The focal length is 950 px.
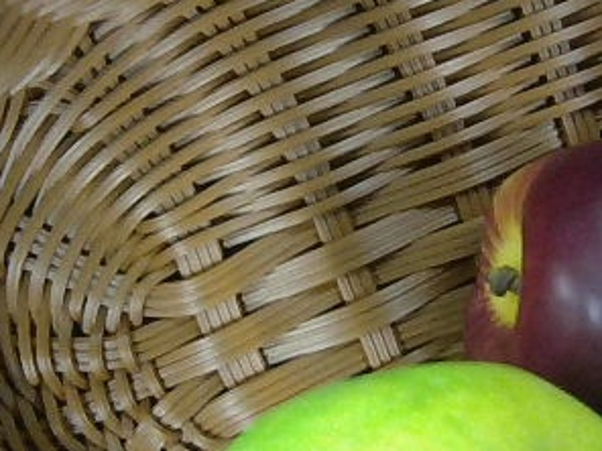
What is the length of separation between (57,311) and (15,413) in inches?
1.12

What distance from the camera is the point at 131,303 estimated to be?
230 millimetres

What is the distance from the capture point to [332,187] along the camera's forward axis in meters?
0.23

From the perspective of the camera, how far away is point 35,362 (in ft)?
0.75

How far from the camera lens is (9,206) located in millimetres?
220

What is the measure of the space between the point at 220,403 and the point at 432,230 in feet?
0.22

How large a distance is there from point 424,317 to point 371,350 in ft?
0.05

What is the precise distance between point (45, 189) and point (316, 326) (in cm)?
7.2

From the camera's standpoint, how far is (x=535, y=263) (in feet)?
0.62

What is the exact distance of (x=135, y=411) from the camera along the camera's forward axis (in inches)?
9.21

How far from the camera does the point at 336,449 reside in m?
0.14

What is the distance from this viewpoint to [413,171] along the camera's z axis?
231mm

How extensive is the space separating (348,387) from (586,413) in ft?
0.13

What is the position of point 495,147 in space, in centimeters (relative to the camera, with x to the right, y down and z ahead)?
(4.8, -1.9, 23.1)

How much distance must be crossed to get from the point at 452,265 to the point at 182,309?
6.8 cm

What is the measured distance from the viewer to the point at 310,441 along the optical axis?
0.14 meters

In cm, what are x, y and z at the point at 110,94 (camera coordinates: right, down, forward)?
(-4.3, -3.0, 21.7)

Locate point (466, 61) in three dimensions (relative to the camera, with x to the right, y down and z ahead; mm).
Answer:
(40, -40, 226)
